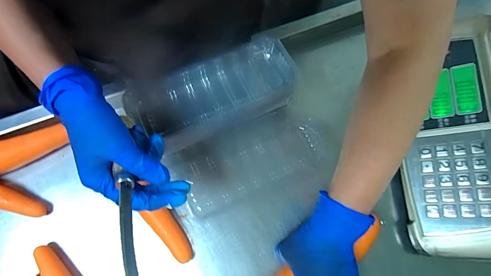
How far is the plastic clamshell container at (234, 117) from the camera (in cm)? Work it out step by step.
Endpoints: (134, 123), (292, 61)
Real size ≈ 25.2 cm
Size in pixels = √((292 - 134)² + (123 - 61)²) = 170 px
Focal length ≈ 300 px
Depth = focal length · real size / size in pixels = 300 · 25.2 / 170 = 44.5 cm
